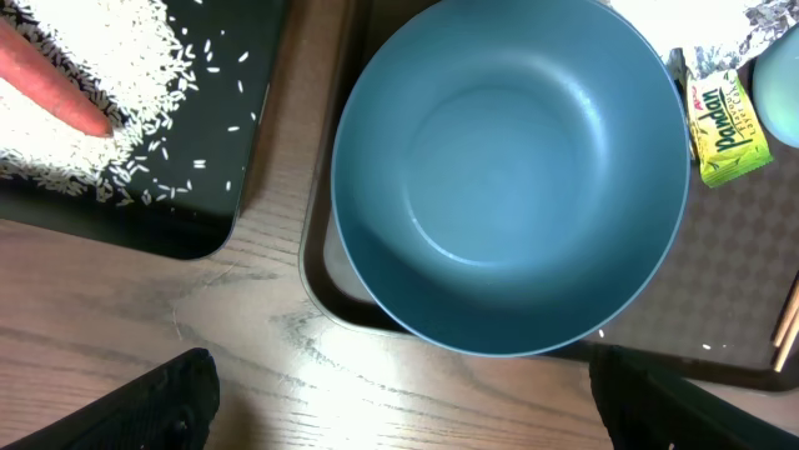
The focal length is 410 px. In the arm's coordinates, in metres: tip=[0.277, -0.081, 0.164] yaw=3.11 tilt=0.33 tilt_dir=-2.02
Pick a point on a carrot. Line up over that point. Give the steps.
Carrot: pixel (29, 73)
Spot straight below the gripper: (368, 246)
Offset right in the picture: about -0.173 m
Offset up in the picture: about 0.093 m
Picture right, in the arm's axes = (cos(yaw), sin(yaw)) = (cos(3.11), sin(3.11)) = (-1.000, 0.032)
Picture up, in the arm's axes = (-sin(yaw), cos(yaw)) = (-0.032, -1.000)
Move = offset right * picture right + offset up * picture up = -0.173 * (-1.000, 0.032) + 0.093 * (-0.032, -1.000) = (0.170, -0.099) m
New position = tip + move = (0.277, -0.081) + (0.170, -0.099) = (0.447, -0.180) m
Distance to move = sqrt(0.170^2 + (-0.099)^2) = 0.197 m
Lined up before moving (within 0.02 m)? 0.197 >= 0.02, so no
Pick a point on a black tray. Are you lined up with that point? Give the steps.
Black tray: pixel (712, 300)
Spot straight below the gripper: (368, 246)
Offset right in the picture: about 0.259 m
Offset up in the picture: about -0.054 m
Picture right, in the arm's axes = (cos(yaw), sin(yaw)) = (cos(3.11), sin(3.11)) = (-1.000, 0.032)
Picture up, in the arm's axes = (-sin(yaw), cos(yaw)) = (-0.032, -1.000)
Move = offset right * picture right + offset up * picture up = 0.259 * (-1.000, 0.032) + (-0.054) * (-0.032, -1.000) = (-0.257, 0.062) m
New position = tip + move = (0.277, -0.081) + (-0.257, 0.062) = (0.020, -0.019) m
Distance to move = sqrt((-0.257)^2 + 0.062^2) = 0.264 m
Lined up (within 0.02 m)? 0.264 >= 0.02, so no
